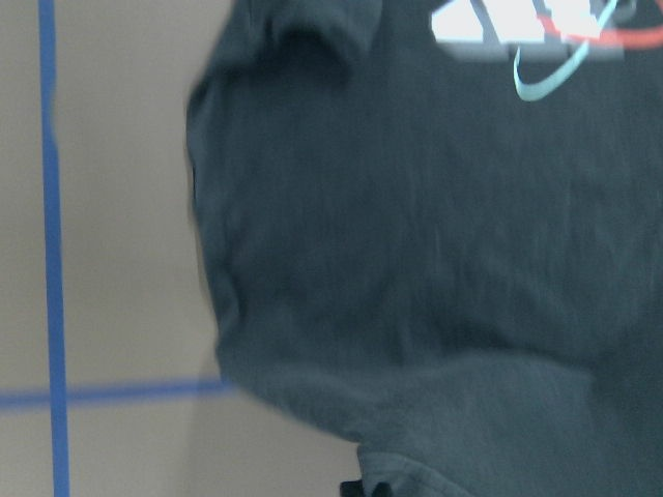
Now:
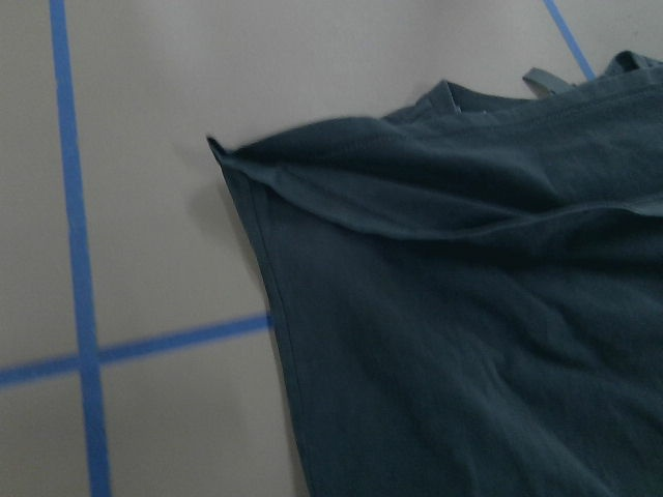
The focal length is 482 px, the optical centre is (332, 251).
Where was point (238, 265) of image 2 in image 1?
out of view
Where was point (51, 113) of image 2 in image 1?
out of view
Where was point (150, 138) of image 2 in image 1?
out of view
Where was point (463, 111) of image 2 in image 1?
out of view
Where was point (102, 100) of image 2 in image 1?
out of view
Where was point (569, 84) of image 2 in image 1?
out of view
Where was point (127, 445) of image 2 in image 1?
out of view
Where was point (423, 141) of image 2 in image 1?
out of view
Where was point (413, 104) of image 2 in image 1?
out of view
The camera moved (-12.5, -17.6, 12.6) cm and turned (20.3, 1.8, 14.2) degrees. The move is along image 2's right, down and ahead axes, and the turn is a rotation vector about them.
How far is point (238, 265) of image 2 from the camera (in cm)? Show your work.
In image 1: out of view, so can't triangulate
Depth ~ 28.8 cm
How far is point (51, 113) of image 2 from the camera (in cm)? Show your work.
In image 1: out of view, so can't triangulate
Depth ~ 30.7 cm
